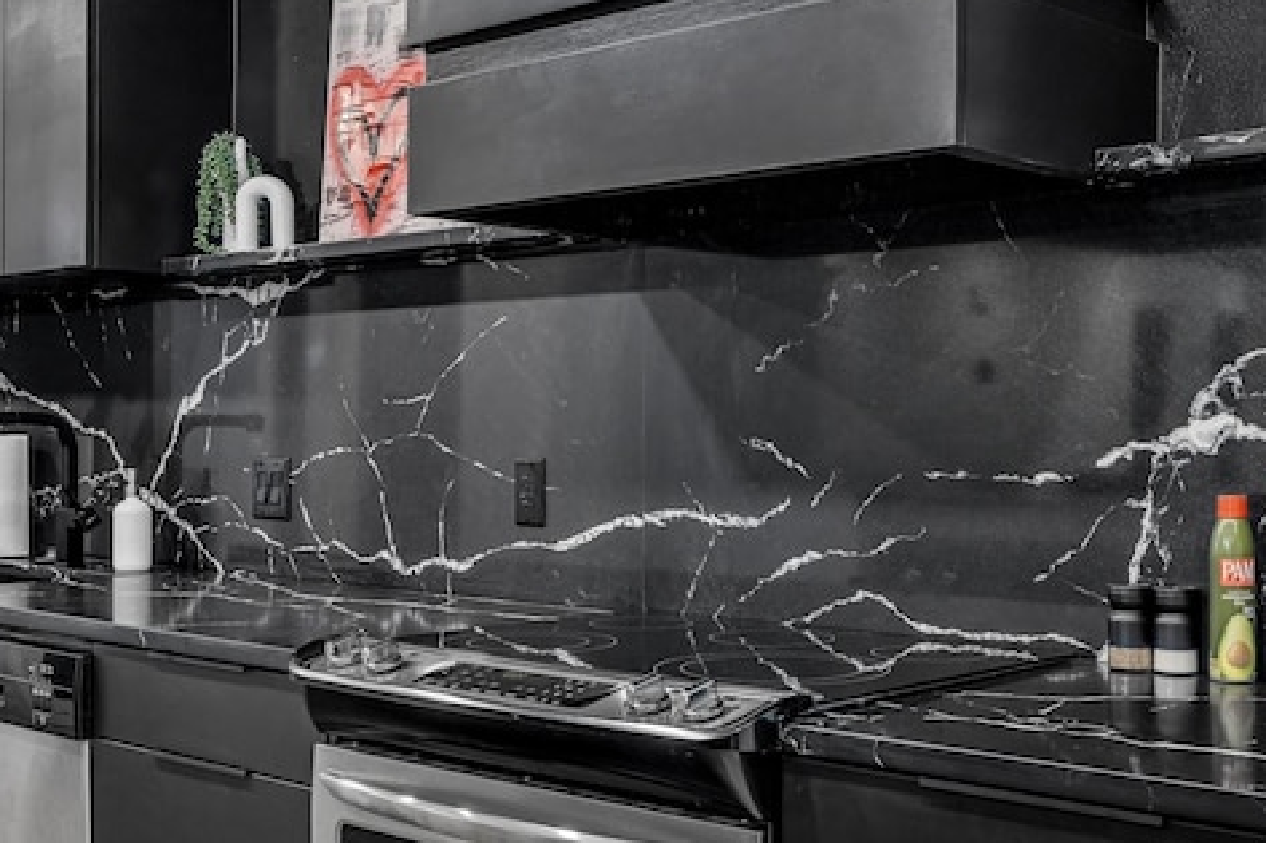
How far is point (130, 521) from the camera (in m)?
3.438
